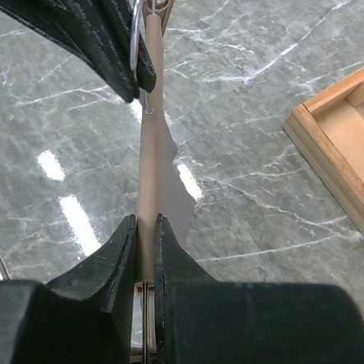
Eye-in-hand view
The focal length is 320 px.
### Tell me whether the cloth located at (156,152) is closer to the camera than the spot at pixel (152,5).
Yes

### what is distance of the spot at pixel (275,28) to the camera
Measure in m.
Approximately 0.503 m

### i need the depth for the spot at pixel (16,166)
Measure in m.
Approximately 0.467 m

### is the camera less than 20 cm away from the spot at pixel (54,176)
No

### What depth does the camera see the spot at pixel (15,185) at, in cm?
Approximately 46.1 cm

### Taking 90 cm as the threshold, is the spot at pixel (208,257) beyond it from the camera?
No

